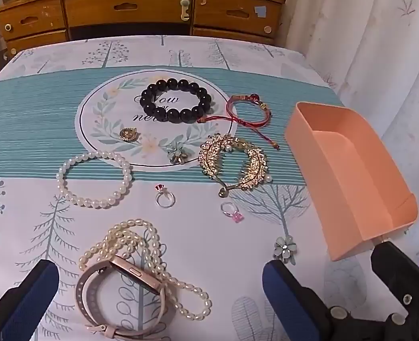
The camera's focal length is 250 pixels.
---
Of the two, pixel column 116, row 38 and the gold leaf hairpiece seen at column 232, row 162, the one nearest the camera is the gold leaf hairpiece seen at column 232, row 162.
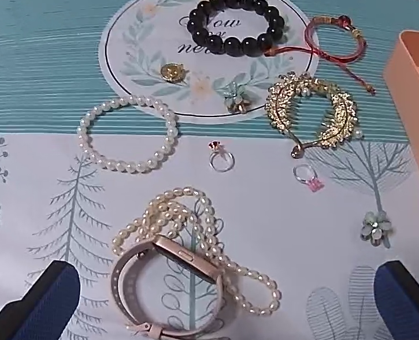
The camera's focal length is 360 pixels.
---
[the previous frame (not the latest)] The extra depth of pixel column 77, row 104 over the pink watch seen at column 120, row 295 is 13 centimeters.
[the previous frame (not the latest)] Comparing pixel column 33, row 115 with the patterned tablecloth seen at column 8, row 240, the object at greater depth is pixel column 33, row 115.
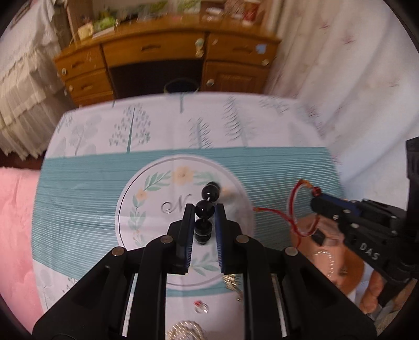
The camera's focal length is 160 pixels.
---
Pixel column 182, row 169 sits 25 centimeters from the camera.
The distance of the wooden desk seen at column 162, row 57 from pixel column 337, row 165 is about 86 centimeters.
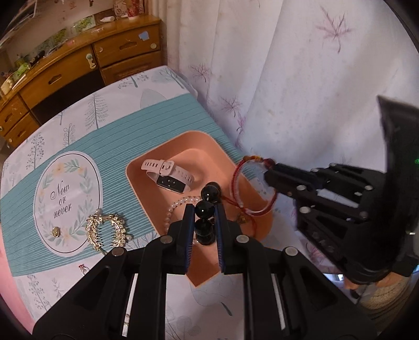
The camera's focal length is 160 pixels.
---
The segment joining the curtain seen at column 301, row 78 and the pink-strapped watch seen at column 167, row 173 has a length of 25 centimeters.
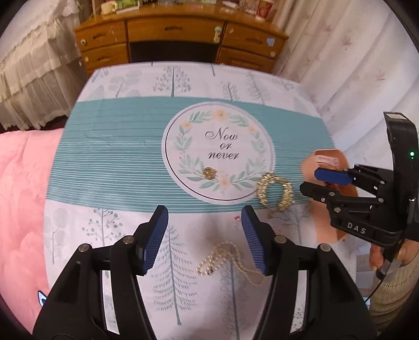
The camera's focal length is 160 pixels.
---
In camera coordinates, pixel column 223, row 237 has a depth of 22 centimeters.
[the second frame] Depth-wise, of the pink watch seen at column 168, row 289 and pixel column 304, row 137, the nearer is the pink watch seen at column 168, row 289.
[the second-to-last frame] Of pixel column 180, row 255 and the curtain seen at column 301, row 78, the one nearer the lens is pixel column 180, row 255.
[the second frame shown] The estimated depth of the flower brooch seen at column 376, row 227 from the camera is 23 centimeters.
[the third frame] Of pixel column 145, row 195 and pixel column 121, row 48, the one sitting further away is pixel column 121, row 48.
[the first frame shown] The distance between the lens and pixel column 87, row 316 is 14 centimeters.
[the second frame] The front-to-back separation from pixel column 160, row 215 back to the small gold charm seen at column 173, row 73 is 5 centimeters.
